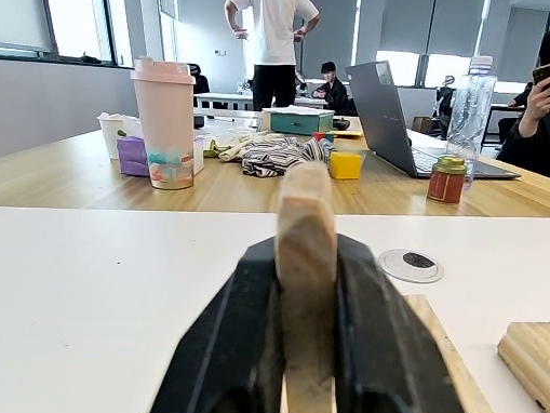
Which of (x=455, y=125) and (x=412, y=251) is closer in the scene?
(x=412, y=251)

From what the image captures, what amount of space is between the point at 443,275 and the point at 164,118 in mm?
338

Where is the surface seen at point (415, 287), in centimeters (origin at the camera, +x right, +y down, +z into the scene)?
(9.4, 5.4, 21.1)

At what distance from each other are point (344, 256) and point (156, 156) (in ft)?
1.251

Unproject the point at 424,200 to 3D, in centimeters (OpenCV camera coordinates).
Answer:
(19.2, -0.8, 40.6)

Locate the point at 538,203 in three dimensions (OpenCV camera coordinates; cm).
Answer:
(34.0, -0.4, 39.8)

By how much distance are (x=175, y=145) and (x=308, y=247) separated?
0.375m

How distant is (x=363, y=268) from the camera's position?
68 millimetres

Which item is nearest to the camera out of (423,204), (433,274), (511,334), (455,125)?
(511,334)

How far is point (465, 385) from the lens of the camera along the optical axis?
0.420 feet

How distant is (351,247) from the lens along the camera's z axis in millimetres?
75

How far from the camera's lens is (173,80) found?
38.3 centimetres

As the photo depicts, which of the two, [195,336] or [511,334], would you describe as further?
[511,334]

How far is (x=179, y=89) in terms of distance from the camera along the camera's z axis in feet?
1.294

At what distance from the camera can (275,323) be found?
0.067 meters

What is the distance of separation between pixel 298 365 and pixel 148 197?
0.346m

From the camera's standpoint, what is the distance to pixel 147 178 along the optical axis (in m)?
0.455

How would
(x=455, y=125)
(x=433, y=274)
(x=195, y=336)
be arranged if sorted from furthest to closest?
1. (x=455, y=125)
2. (x=433, y=274)
3. (x=195, y=336)

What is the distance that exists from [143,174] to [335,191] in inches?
10.35

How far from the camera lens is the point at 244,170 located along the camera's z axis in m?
0.504

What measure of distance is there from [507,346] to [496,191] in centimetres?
36.5

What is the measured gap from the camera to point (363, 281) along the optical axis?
0.213ft

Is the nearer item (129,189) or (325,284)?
(325,284)
